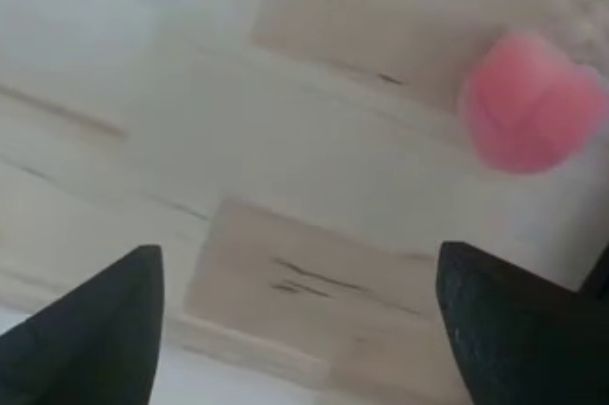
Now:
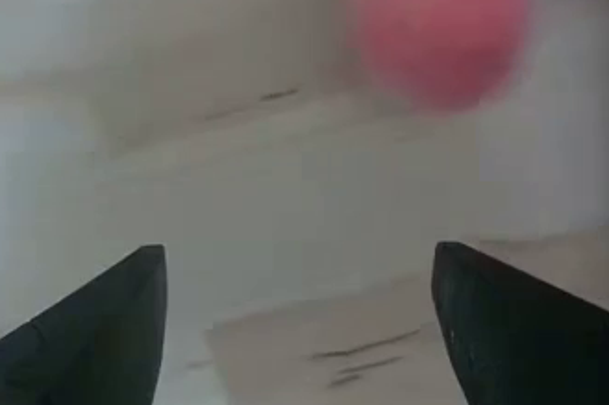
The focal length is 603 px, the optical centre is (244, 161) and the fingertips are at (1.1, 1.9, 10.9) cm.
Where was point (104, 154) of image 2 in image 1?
[248, 37]
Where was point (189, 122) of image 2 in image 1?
[316, 57]
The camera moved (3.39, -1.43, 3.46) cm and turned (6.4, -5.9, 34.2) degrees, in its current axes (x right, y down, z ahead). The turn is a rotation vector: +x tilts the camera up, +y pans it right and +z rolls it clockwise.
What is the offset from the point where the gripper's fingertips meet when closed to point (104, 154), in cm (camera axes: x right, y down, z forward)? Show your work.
In image 1: (248, 37)
Lens distortion: small
Corrected for the turn = (248, 37) rotated by (-6.4, 5.9, -34.2) degrees = (256, 103)
Parallax in x = 256 - 104 = 152 px
Pixels from centre = 256 - 244 = 12 px
Depth = (focal length * move right - pixels from centre * move ahead) / parallax = (603 * 3.39 - 12 * 3.46) / 152 = (2044.17 - 41.52) / 152 = 2002.65 / 152 = 13.2 cm
Right of the camera = (x - centre x) * depth / focal length = (104 - 244) * 13.2 / 603 = -3.1 cm
Down from the camera = (y - centre y) * depth / focal length = (154 - 161) * 13.2 / 603 = -0.2 cm
From the fingertips = (right, down, depth) - fingertips = (-3.1, -0.2, 13.2) - (1.1, 1.9, 10.9) = (-4.2, -2.1, 2.3) cm
Between the fingers? no
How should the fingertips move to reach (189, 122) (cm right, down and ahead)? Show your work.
In image 1: (316, 57)
Lens distortion: small
Corrected for the turn = (316, 57) rotated by (-6.4, 5.9, -34.2) degrees = (323, 80)
Parallax in x = 323 - 189 = 134 px
Pixels from centre = 323 - 244 = 79 px
Depth = (focal length * move right - pixels from centre * move ahead) / parallax = (603 * 3.39 - 79 * 3.46) / 134 = (2044.17 - 273.34) / 134 = 1770.83 / 134 = 13.2 cm
Right of the camera = (x - centre x) * depth / focal length = (189 - 244) * 13.2 / 603 = -1.2 cm
Down from the camera = (y - centre y) * depth / focal length = (122 - 161) * 13.2 / 603 = -0.9 cm
From the fingertips = (right, down, depth) - fingertips = (-1.2, -0.9, 13.2) - (1.1, 1.9, 10.9) = (-2.3, -2.8, 2.3) cm
Between the fingers? no
